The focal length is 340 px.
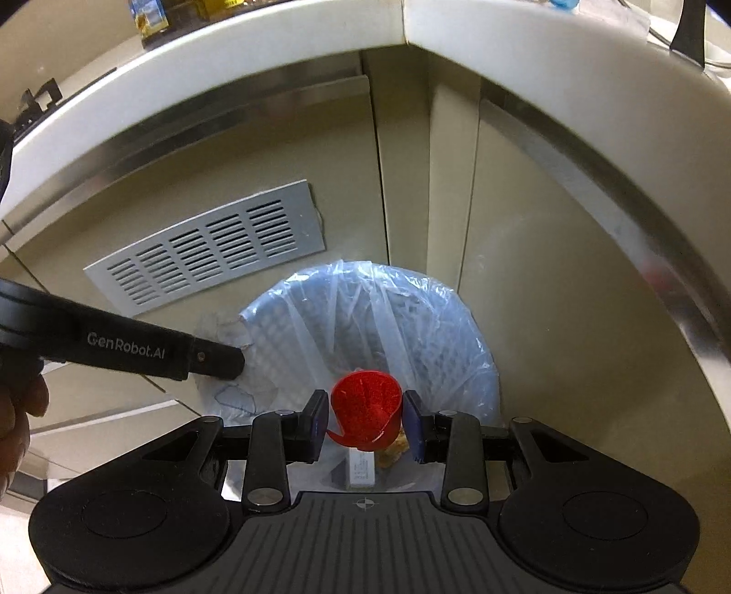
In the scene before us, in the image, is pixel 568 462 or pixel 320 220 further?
pixel 320 220

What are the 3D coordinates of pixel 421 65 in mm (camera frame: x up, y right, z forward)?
(180, 42, 196)

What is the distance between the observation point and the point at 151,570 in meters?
0.032

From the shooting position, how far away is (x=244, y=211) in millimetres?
259

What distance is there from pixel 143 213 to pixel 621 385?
33.1 cm

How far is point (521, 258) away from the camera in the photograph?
0.587 ft

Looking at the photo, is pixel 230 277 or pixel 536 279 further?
pixel 230 277

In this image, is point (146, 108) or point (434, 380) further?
point (434, 380)

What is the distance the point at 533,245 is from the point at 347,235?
186 mm

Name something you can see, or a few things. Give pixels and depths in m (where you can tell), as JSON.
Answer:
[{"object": "red plastic cup", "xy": [366, 409], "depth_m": 0.142}, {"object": "wrapper", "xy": [260, 379]}, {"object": "white box", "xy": [363, 471], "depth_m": 0.289}, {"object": "bin", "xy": [448, 329], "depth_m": 0.296}]

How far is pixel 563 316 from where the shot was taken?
15.2 cm

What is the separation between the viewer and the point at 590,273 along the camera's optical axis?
0.397ft

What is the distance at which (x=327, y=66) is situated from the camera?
0.602ft

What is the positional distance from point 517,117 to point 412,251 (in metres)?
0.223

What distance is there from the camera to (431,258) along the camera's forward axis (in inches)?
13.92

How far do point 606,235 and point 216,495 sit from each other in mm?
145

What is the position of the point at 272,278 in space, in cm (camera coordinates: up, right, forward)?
(3.6, -9.0, 32.8)

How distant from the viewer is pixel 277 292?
0.325m
